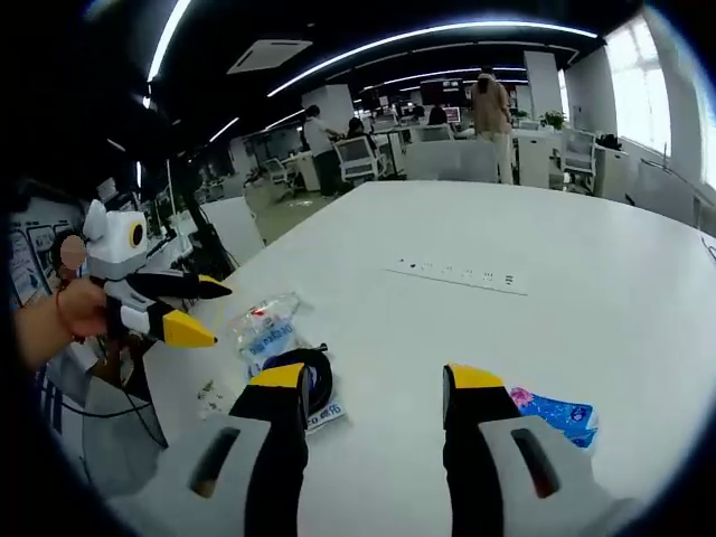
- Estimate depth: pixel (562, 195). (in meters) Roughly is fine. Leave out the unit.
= 0.6
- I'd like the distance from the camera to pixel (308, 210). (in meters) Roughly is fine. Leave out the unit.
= 3.4
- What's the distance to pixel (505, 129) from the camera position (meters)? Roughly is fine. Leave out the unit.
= 1.9
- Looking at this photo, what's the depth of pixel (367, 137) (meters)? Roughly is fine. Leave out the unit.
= 2.6
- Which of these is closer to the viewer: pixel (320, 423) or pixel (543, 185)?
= pixel (320, 423)
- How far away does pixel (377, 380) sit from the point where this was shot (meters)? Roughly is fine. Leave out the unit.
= 0.3
